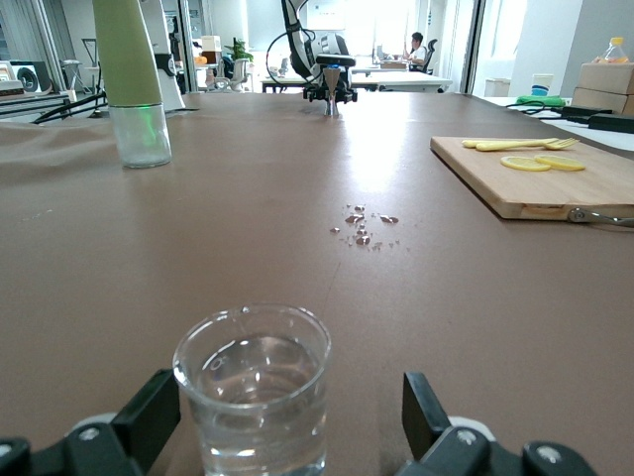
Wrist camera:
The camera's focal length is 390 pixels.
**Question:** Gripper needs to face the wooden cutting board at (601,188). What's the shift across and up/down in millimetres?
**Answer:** 310 mm to the right, 85 mm up

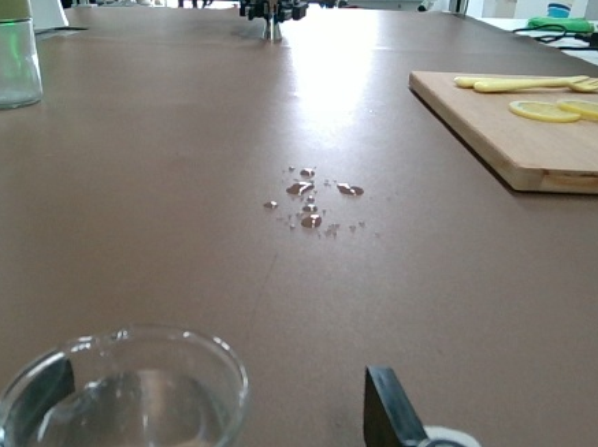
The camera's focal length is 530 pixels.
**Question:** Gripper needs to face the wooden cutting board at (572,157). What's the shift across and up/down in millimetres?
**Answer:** 230 mm to the right, 56 mm up

